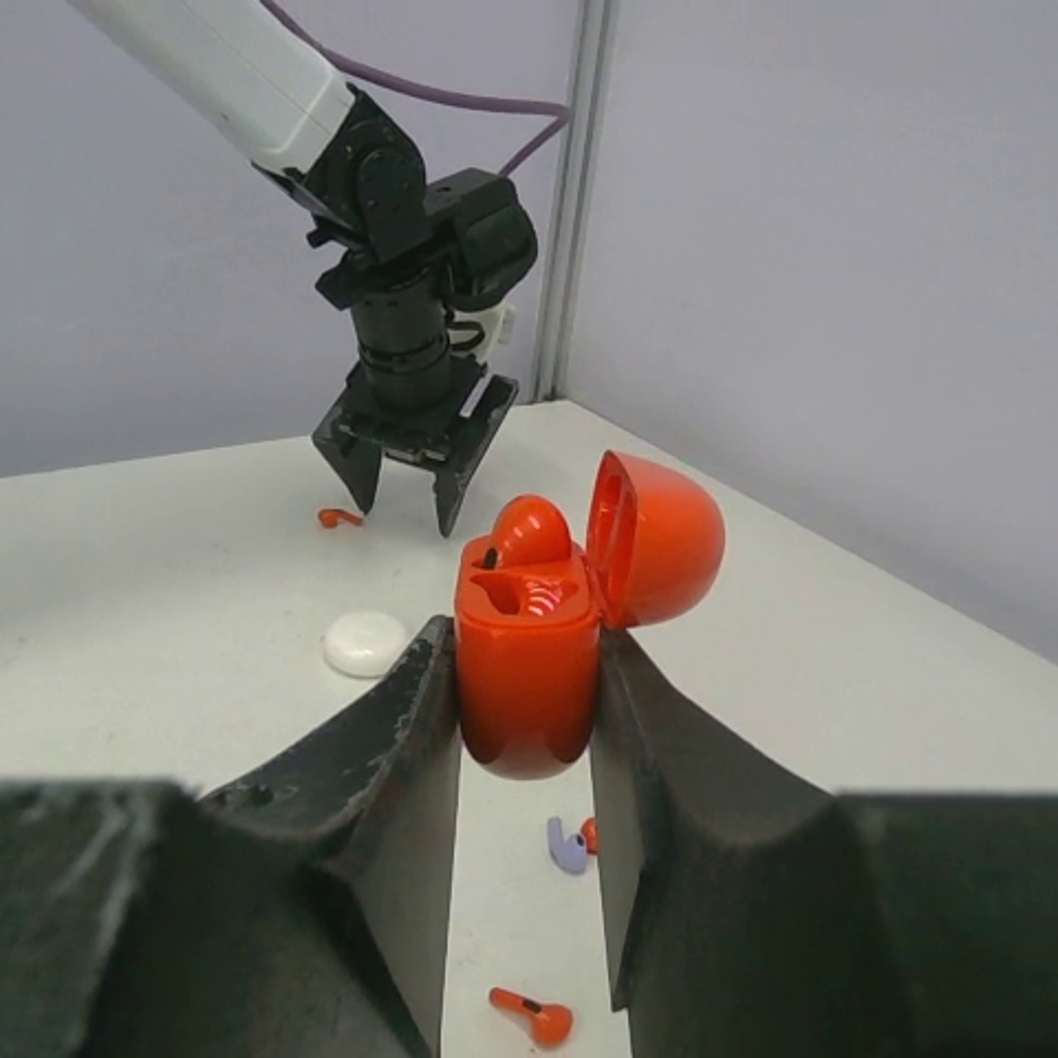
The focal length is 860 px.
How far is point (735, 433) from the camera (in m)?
0.813
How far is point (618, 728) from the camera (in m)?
0.103
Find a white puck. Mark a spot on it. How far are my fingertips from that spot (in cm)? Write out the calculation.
Where the fingertips would meet: pixel (528, 636), depth ≈ 14.9 cm
White puck: pixel (364, 644), depth ≈ 48.6 cm
Ahead = object depth - fingertip depth = 48.6 - 14.9 = 33.7 cm
Right of the fingertips ≈ -9.6 cm
Down from the fingertips ≈ 4.4 cm
Total distance = sqrt(ahead^2 + right^2 + down^2) = sqrt(33.7^2 + (-9.6)^2 + 4.4^2) = 35.3 cm
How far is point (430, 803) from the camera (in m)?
0.094
